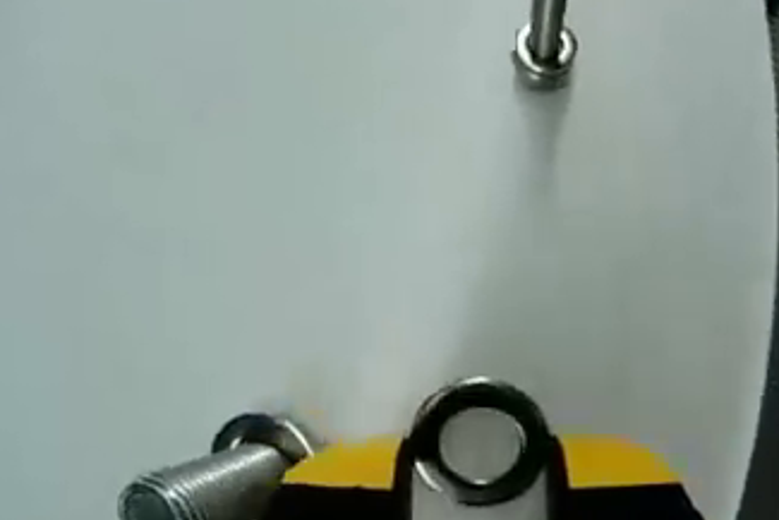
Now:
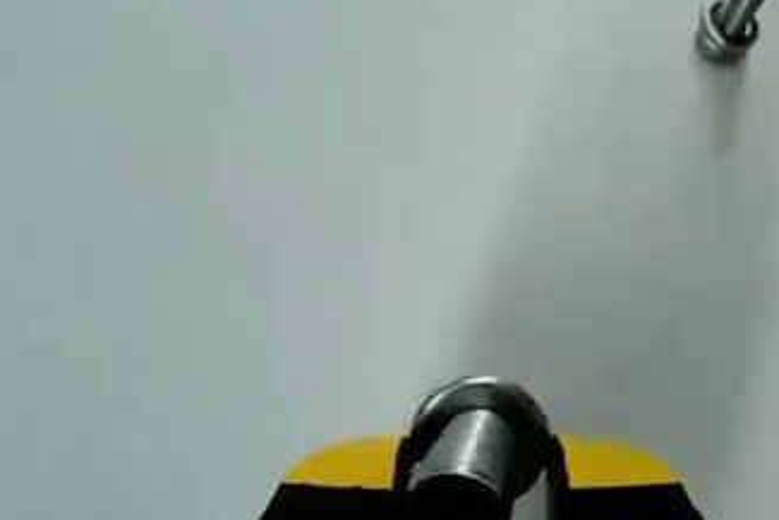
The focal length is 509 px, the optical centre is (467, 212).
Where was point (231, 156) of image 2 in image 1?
[100, 210]
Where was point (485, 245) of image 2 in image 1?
[298, 289]
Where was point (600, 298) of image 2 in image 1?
[409, 339]
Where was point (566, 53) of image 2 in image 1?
[383, 95]
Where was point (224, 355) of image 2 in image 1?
[95, 390]
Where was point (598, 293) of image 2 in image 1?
[406, 335]
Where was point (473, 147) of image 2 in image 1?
[290, 194]
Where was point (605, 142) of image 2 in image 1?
[415, 182]
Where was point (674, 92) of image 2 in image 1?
[493, 124]
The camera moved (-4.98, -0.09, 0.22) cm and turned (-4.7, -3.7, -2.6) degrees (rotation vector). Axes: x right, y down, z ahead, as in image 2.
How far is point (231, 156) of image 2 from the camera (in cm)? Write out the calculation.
In image 1: (100, 210)
Lens distortion: too large to triangulate
Depth by eye ≈ 17.2 cm
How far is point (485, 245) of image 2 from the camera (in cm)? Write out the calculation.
In image 1: (298, 289)
Lens distortion: too large to triangulate
Depth by eye ≈ 15.7 cm
